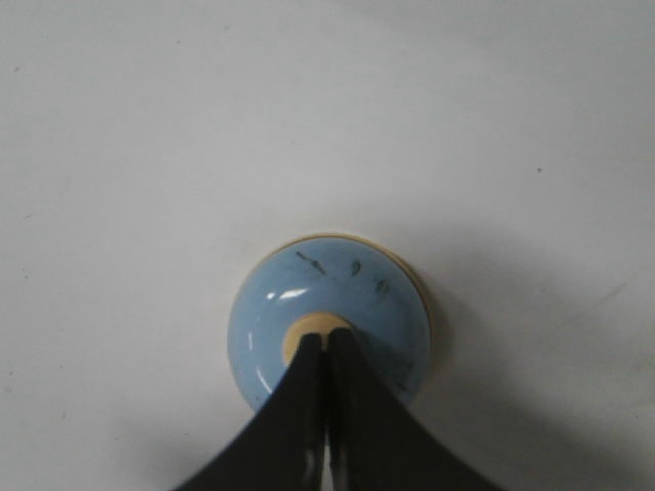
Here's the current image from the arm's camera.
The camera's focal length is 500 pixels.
How much distance separates the camera from the point at (251, 249)?
=> About 172 millimeters
Calculate the distance from the point at (276, 85) to the point at (613, 421).
=> About 156 millimeters
Where along the depth axis is the point at (276, 85), counting from the camera?
=> About 176 millimeters
the point at (562, 257) further than 400 millimeters from cam
(Y/N)
=> N
What's the distance to the point at (613, 421) from the camera position?
=> About 161 millimeters
Give me the range from the camera to the point at (104, 419).
=> About 173 millimeters
